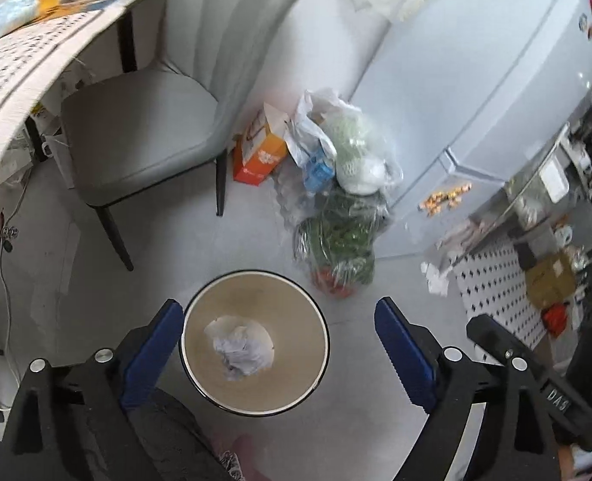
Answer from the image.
camera depth of the grey chair near (140, 139) (millimeters)	454
lens-to-orange carton near (259, 159) distance (millimeters)	923
viewer distance to the grey floor near (175, 251) (millimeters)	817
range to the round waste bin near (254, 344) (millimeters)	573
point (264, 357)/point (358, 258) farther from lens	point (358, 258)
point (336, 246) range from camera (millimeters)	808
point (308, 439) observed depth (millimeters)	685
